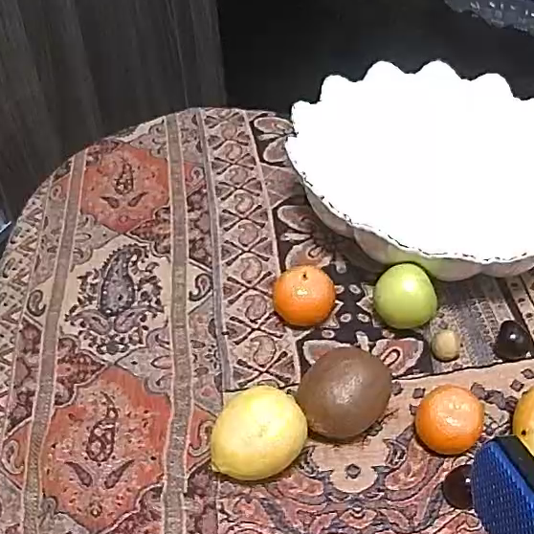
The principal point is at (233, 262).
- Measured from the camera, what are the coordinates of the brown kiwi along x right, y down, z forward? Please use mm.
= (73, 75, 356)
